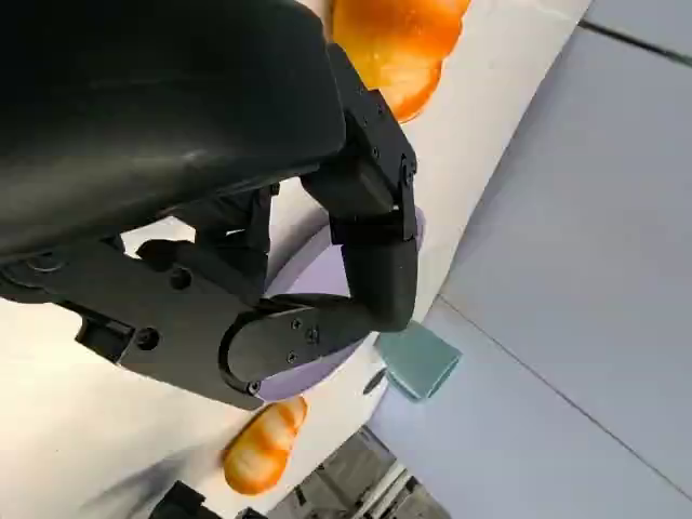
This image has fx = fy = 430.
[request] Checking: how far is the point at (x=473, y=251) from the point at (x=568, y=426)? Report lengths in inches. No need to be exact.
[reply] around 11 in
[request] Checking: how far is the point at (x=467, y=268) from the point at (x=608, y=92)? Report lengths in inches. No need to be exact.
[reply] around 11 in
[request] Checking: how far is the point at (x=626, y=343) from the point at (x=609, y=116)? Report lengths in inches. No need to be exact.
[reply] around 11 in
